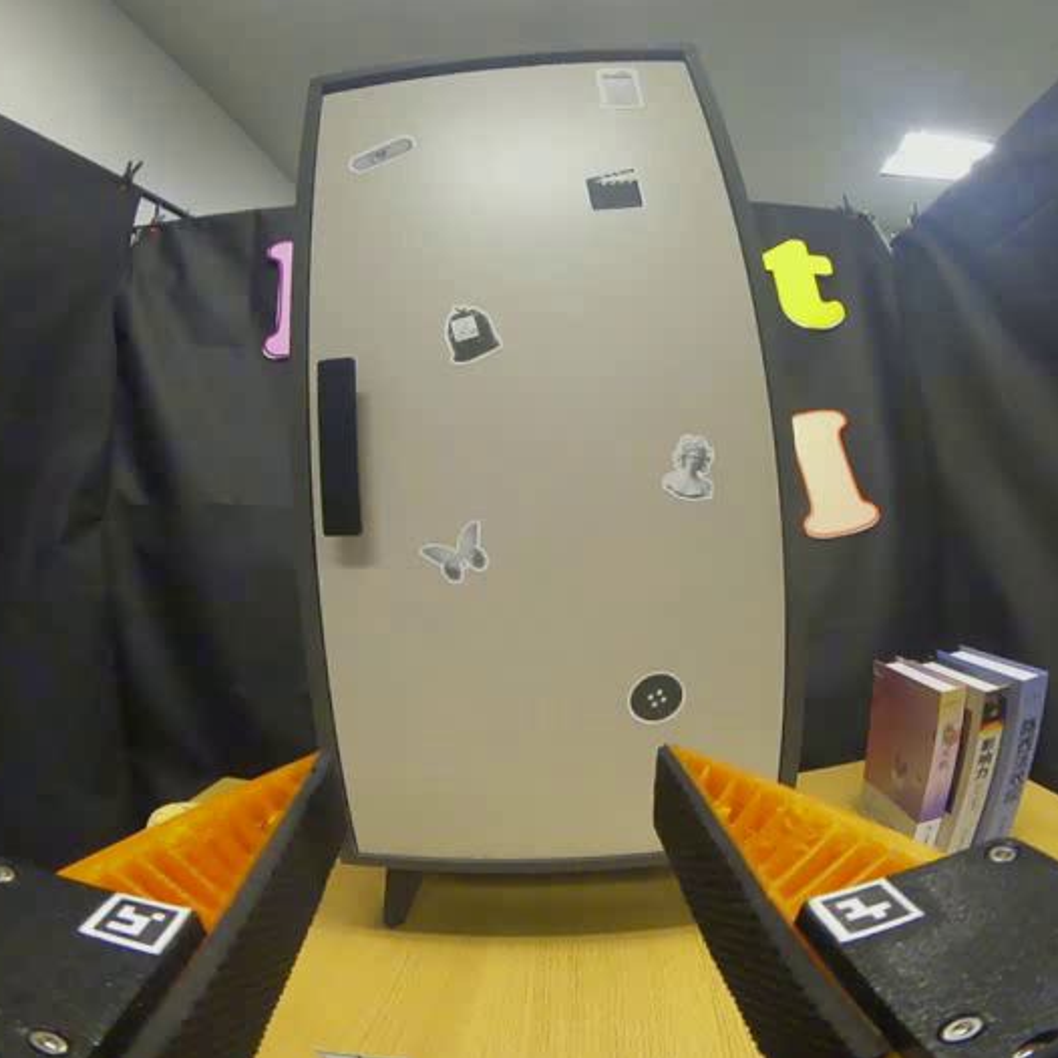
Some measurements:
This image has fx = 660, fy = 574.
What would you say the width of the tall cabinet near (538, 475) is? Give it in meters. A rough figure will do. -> approximately 0.35 meters
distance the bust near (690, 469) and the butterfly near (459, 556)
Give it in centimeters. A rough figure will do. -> approximately 19 centimeters
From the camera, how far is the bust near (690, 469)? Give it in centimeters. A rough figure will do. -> approximately 48 centimeters
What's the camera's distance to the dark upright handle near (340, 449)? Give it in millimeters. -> approximately 455 millimeters
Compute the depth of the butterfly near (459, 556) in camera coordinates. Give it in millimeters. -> approximately 477 millimeters
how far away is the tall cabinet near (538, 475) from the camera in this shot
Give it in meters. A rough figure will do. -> approximately 0.48 meters
